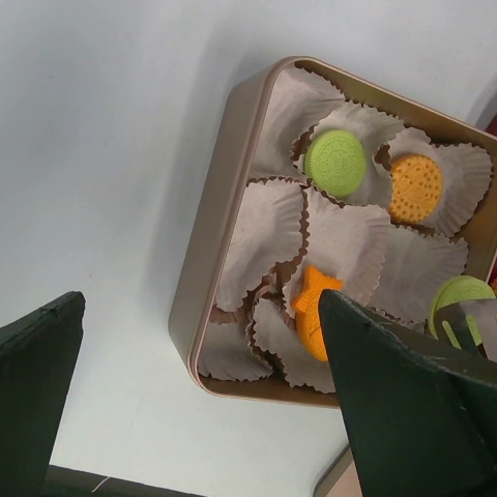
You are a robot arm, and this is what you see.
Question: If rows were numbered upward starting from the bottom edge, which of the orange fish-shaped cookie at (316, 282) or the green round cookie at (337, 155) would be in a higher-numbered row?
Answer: the green round cookie

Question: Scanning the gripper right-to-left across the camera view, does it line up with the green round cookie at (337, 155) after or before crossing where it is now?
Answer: before

